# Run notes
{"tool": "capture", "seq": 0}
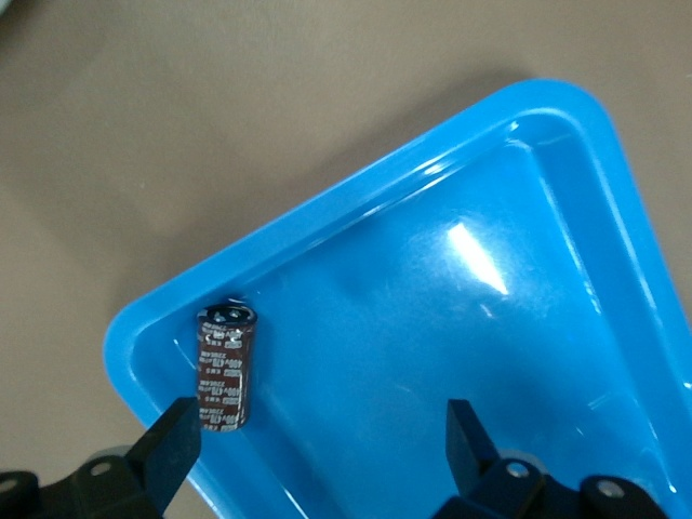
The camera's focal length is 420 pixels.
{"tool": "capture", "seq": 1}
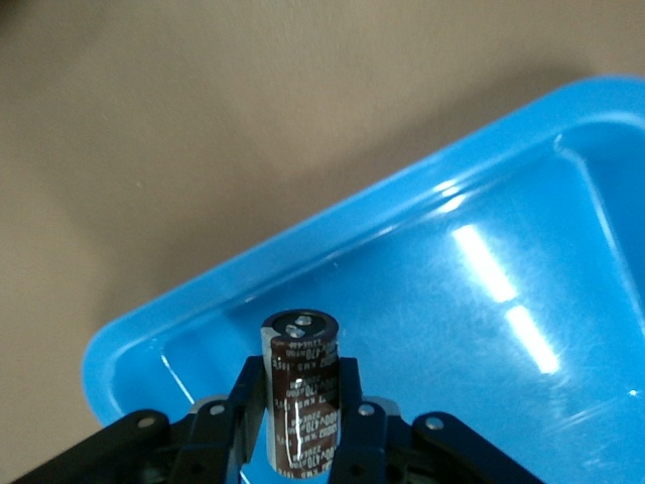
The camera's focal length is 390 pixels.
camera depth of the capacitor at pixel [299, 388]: 14.0cm.
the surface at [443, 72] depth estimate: 15.6cm.
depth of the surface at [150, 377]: 18.4cm.
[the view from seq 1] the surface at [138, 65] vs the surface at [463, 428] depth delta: 5.6cm.
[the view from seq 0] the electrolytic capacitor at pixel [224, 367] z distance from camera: 20.5cm.
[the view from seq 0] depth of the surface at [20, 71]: 19.7cm.
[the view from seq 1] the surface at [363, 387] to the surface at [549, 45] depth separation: 4.2cm.
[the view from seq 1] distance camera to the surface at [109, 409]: 17.3cm.
